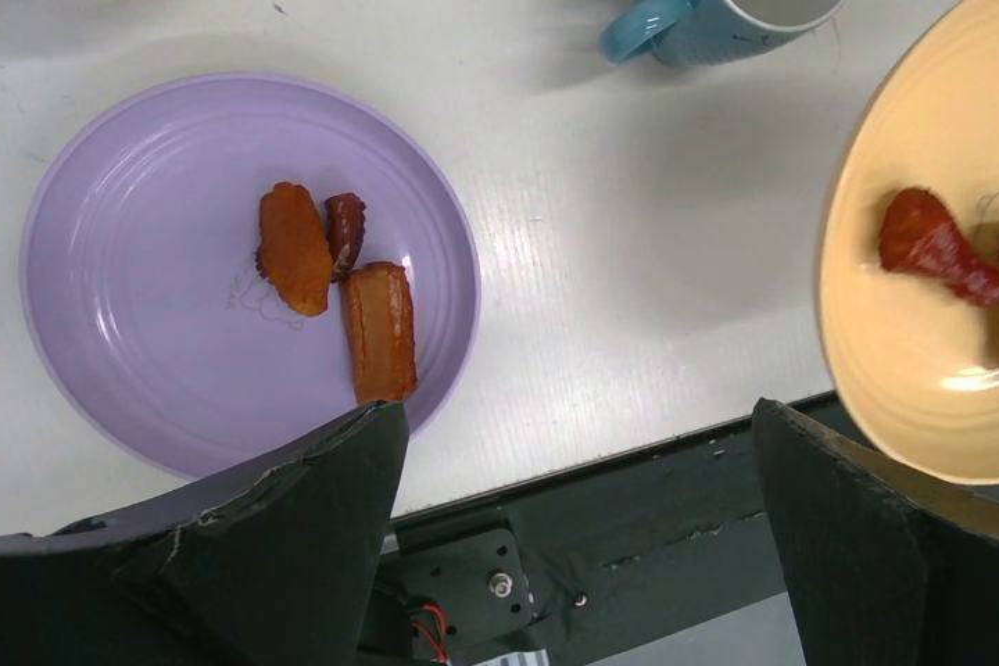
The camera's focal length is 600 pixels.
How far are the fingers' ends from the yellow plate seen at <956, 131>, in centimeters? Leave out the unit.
17.9
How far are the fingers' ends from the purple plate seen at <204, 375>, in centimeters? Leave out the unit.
24.0
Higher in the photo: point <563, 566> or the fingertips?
the fingertips
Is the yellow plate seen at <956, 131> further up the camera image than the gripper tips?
yes
